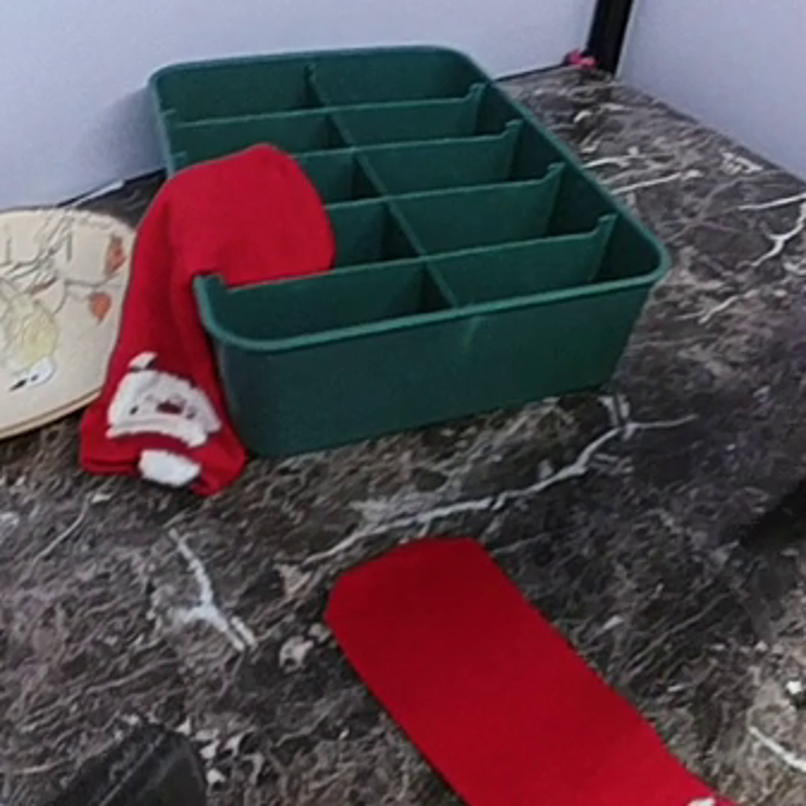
(1) Suppose the flat sock near (x=517, y=711) is centered in the frame; which way should the camera turn to center the draped sock near (x=168, y=290) instead, left or right?
Solution: left
(2) If the draped sock near (x=168, y=290) is towed to the right on screen, is it being pulled toward the flat sock near (x=517, y=711)?
Solution: yes
(3) Counting pixel rows from the top of the image, which of the draped sock near (x=168, y=290) or the flat sock near (x=517, y=711) has the higher row index?
Solution: the flat sock
